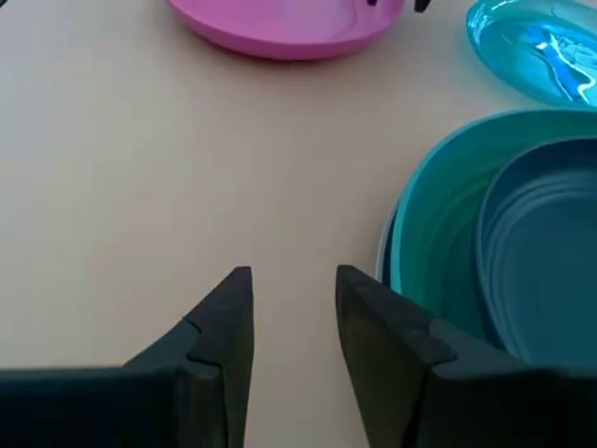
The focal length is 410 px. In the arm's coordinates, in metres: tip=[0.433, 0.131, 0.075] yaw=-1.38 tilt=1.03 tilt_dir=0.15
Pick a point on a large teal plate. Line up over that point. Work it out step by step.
Large teal plate: at (438, 187)
Spot straight below the gripper: (264, 379)
Error right in the image ~ 0.080 m
Error up in the image ~ 0.078 m
Image right, in the arm's axes = (cos(yaw), sin(yaw)) = (cos(-1.38), sin(-1.38)) = (0.190, -0.982)
Image up, in the arm's axes = (-sin(yaw), cos(yaw)) = (0.982, 0.190)
Move = error right * image right + error up * image up = 0.080 * (0.190, -0.982) + 0.078 * (0.982, 0.190) = (0.092, -0.064) m
New position = tip + move = (0.433, 0.131) + (0.092, -0.064) = (0.525, 0.067) m
Distance to move = sqrt(0.092**2 + (-0.064)**2) = 0.112 m
Already lined up (within 0.02 m)? 0.112 >= 0.02, so no
